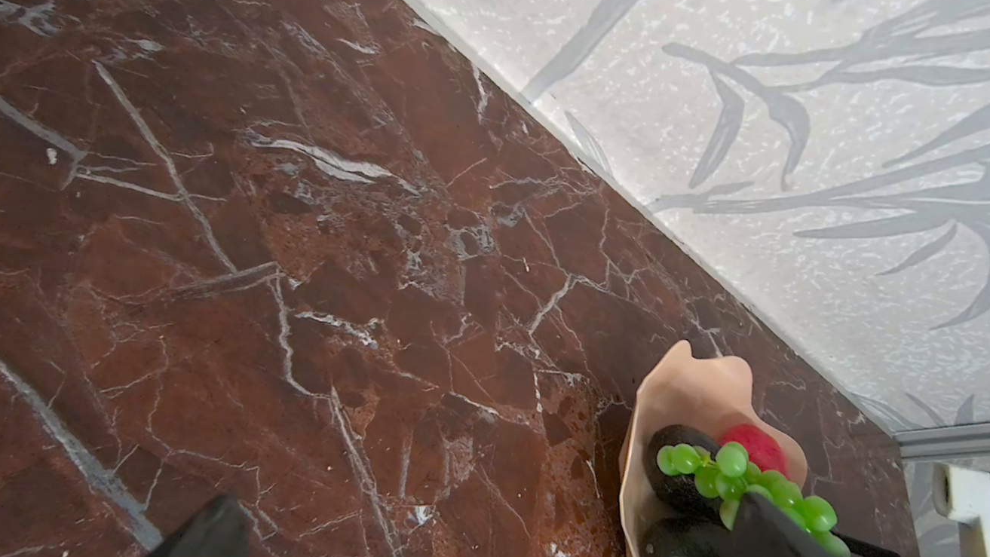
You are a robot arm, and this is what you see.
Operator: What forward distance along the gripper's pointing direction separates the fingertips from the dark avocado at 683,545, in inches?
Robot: 6.7
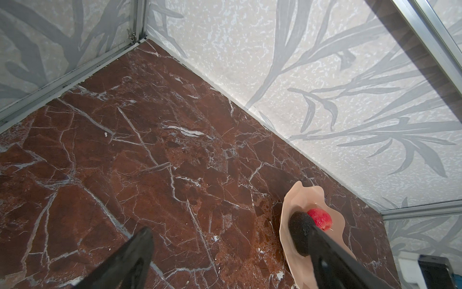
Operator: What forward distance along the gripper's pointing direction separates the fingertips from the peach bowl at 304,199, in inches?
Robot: 10.9
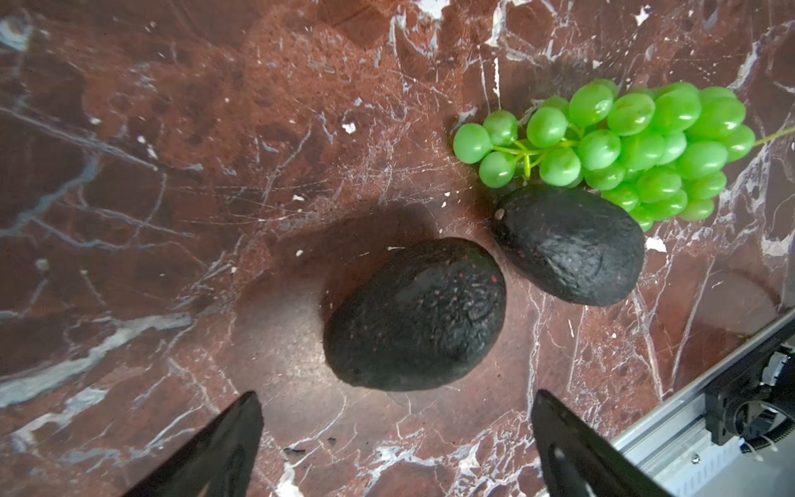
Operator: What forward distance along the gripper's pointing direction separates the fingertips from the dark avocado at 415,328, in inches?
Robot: 0.9
